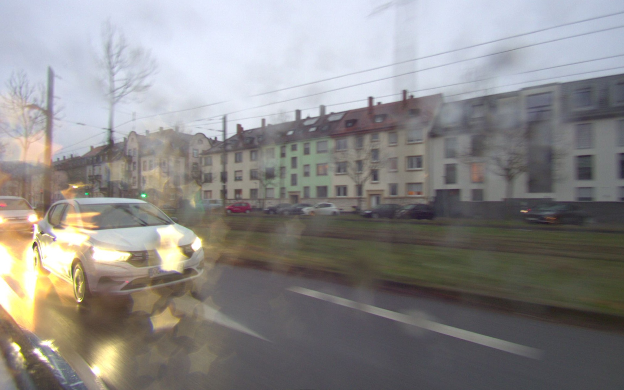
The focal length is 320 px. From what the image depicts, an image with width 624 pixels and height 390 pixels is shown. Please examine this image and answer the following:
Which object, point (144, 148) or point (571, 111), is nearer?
point (571, 111)

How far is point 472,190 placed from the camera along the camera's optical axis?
113 feet

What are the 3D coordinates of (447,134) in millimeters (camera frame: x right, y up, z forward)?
(15546, 6424, 35993)

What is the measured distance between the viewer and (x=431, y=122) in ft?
124

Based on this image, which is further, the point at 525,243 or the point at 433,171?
the point at 433,171

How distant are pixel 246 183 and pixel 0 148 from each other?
30.6m

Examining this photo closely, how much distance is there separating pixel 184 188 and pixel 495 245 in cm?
7454

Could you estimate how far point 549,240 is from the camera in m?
10.5

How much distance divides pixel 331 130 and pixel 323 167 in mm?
5230

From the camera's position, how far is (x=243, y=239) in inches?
396

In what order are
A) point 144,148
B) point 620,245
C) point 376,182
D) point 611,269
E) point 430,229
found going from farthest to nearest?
point 144,148 > point 376,182 > point 430,229 > point 620,245 > point 611,269

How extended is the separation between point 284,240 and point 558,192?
31633mm

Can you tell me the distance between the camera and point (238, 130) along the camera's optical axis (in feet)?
202

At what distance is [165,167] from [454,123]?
5983 cm

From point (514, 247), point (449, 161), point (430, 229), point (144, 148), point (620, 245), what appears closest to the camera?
point (514, 247)

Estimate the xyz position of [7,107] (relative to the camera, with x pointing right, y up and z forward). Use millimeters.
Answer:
(-20089, 5621, 21766)

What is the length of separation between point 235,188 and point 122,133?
35424 mm

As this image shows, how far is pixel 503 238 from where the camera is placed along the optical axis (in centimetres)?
1103

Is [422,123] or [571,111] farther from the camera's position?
[422,123]

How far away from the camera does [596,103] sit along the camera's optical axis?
29.1 m

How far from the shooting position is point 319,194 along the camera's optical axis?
48.9 meters

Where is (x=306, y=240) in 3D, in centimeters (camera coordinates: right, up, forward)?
(-2, -138, 998)

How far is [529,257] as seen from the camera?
6.89m
